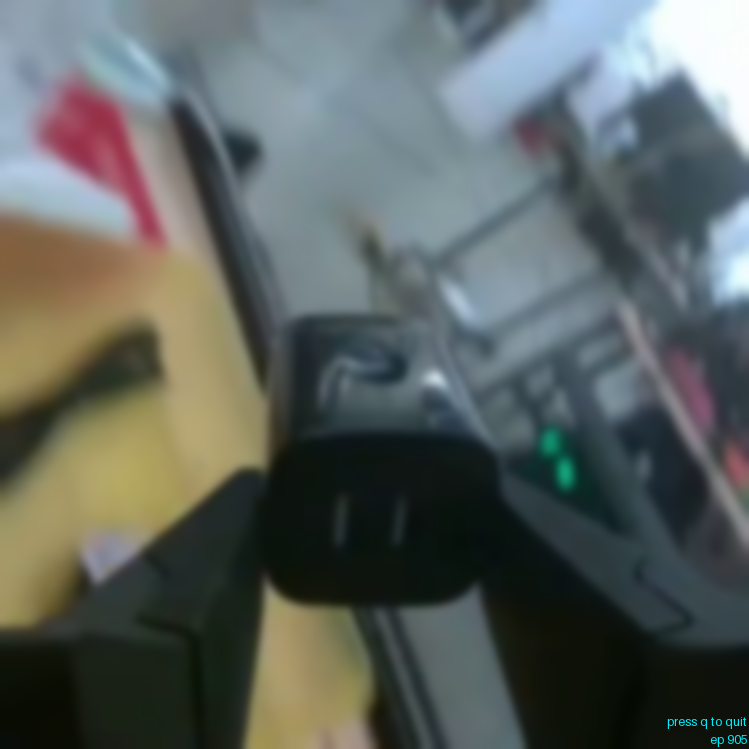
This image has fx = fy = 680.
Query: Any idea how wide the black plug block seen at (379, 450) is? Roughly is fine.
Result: about 3 cm
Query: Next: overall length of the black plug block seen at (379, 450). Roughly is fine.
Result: about 5 cm
